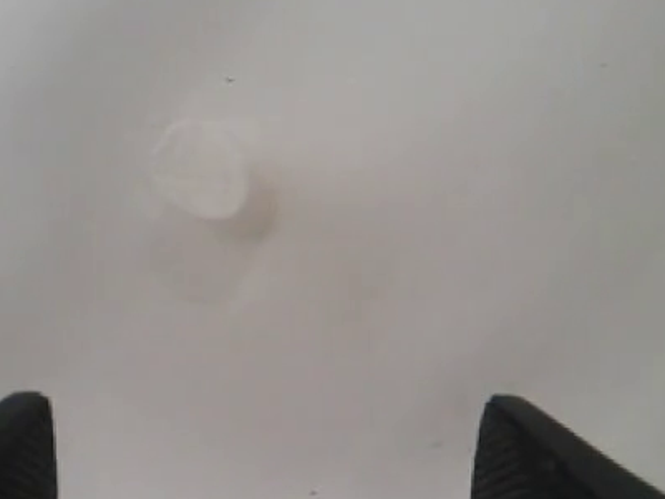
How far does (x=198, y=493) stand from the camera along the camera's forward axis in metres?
0.173

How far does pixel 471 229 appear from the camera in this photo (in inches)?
6.82

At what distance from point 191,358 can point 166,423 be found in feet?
0.049

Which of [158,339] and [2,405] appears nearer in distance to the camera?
[2,405]

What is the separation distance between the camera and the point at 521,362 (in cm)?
17.1

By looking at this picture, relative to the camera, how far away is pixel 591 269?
0.172 metres

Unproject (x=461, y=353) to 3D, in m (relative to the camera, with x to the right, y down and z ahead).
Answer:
(0.027, 0.022, 0.172)

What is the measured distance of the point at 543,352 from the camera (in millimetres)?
171

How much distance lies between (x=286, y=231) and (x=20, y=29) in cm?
7.5

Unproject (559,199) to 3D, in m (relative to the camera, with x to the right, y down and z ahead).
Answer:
(0.046, -0.010, 0.173)

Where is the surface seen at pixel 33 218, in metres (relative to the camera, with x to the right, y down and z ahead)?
(-0.066, -0.007, 0.177)

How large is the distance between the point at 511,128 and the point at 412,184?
0.075 ft

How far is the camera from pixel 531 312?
17.2 centimetres

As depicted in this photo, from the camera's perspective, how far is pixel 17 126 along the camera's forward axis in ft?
0.585

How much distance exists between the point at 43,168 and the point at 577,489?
0.133 meters

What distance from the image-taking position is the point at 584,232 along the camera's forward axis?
17.2 centimetres

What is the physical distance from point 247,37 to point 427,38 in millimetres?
38

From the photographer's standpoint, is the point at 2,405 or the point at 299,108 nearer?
the point at 2,405

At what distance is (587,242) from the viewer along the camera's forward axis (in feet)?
0.565

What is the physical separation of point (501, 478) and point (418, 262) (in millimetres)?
69
